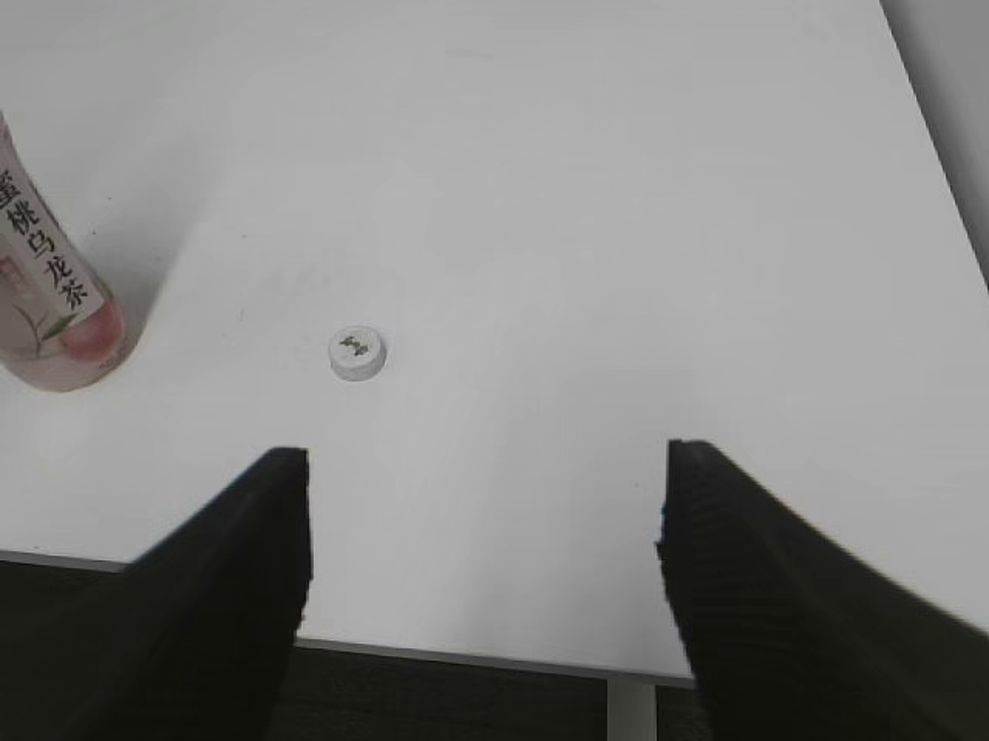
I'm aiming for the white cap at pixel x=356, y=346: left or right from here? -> Left
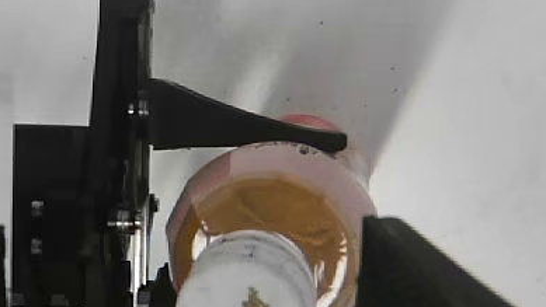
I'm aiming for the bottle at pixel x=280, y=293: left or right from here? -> Right
